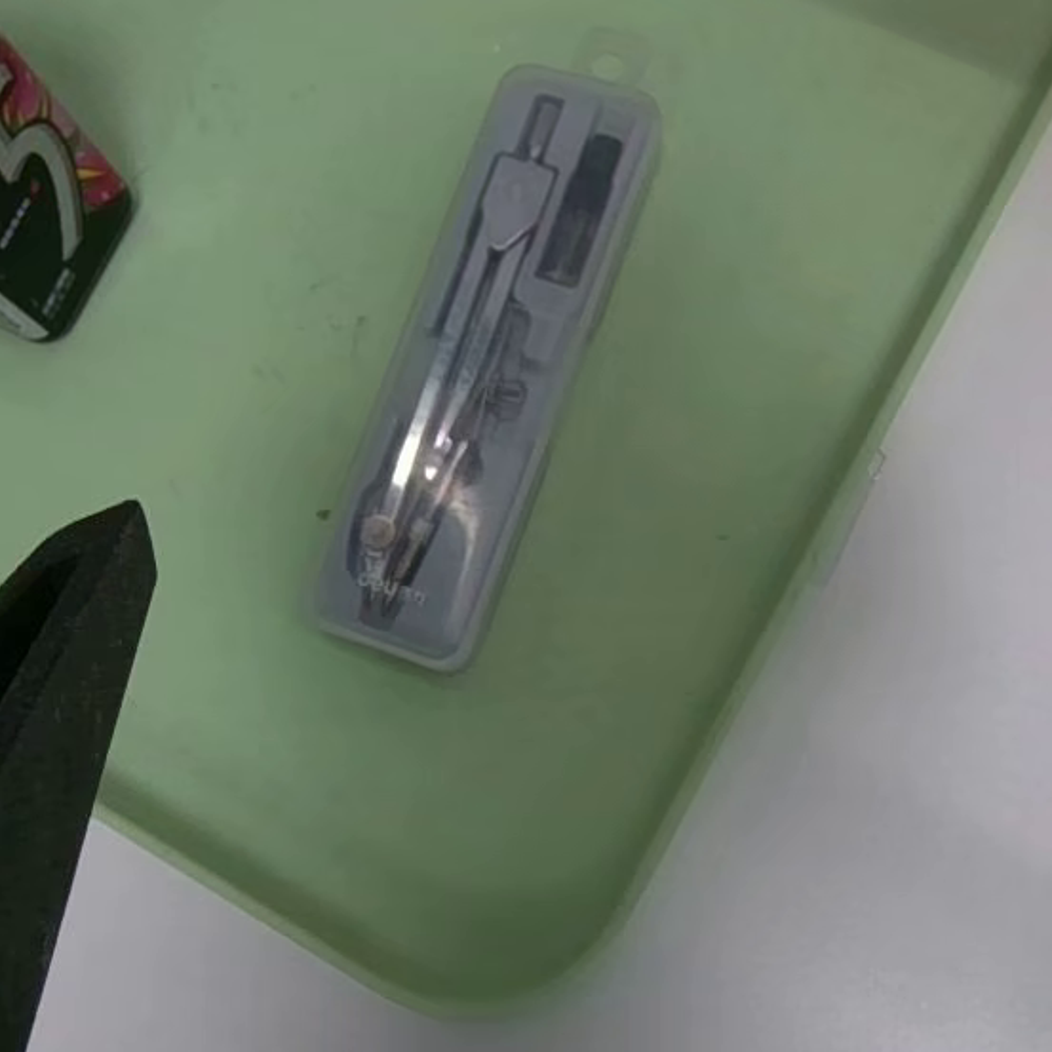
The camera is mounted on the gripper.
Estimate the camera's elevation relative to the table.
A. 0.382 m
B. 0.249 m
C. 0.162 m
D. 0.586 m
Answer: B.
